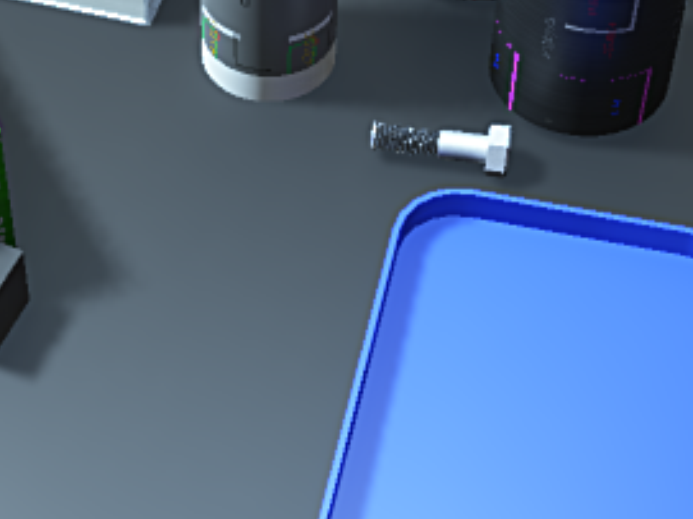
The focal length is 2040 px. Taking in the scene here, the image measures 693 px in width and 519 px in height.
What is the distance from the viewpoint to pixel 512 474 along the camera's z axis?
745 mm

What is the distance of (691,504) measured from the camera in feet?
2.43

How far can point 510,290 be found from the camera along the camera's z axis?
2.617 ft

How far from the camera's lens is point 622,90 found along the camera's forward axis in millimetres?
828
